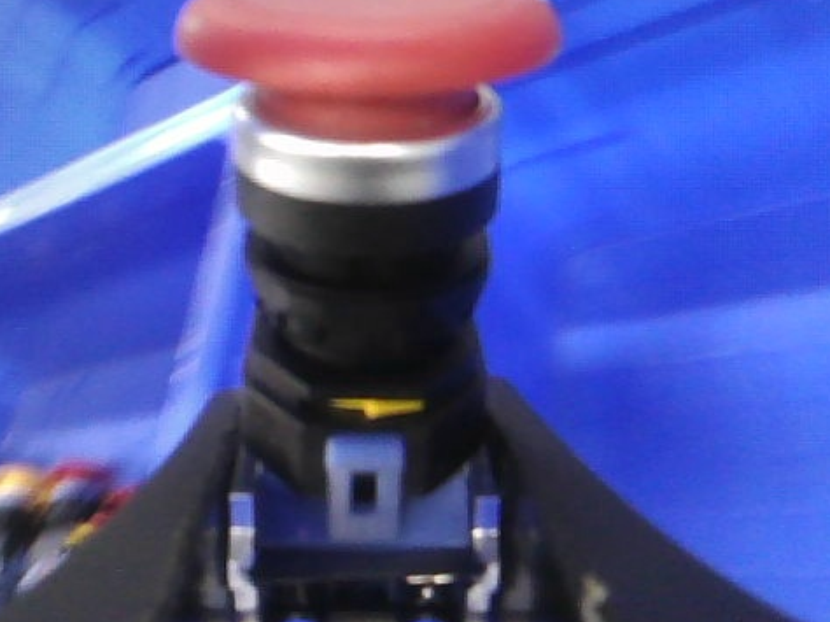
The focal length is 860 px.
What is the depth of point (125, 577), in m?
0.070
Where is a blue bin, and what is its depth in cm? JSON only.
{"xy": [697, 298], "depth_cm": 37.7}
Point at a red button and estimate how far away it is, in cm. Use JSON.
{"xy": [359, 53], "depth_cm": 7.5}
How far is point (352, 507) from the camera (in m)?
0.084
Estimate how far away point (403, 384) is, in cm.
8.8
